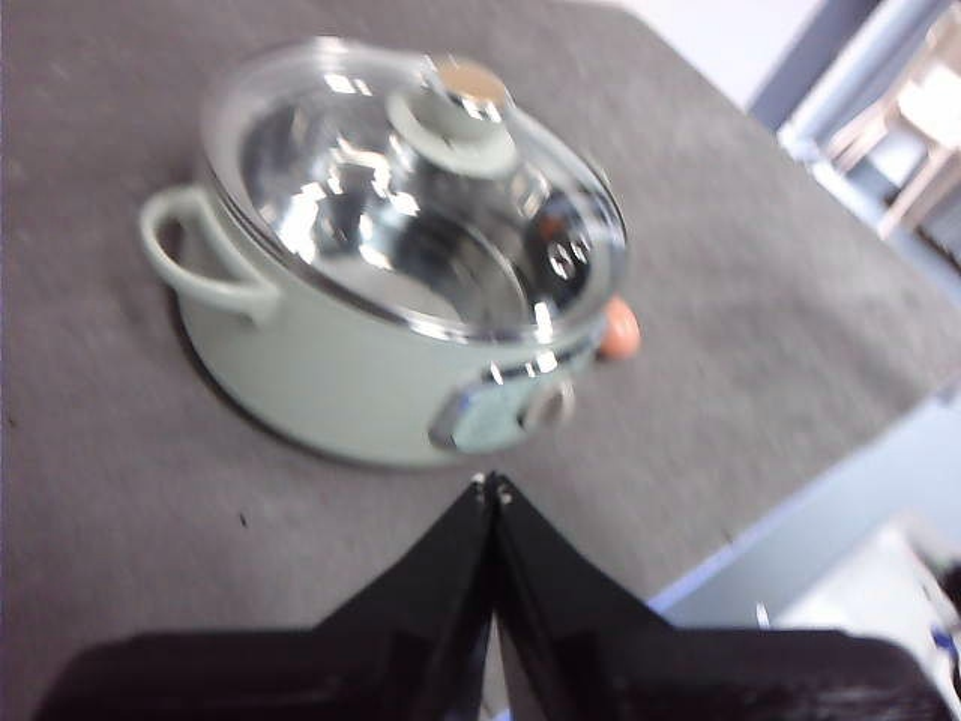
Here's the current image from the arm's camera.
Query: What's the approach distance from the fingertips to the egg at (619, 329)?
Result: 40.1 cm
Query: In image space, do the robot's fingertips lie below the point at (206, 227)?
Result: Yes
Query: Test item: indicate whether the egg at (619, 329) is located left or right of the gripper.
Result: Right
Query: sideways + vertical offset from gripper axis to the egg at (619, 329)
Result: Right 10.1 cm and down 9.4 cm
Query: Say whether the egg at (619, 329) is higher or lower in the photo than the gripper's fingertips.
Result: Higher
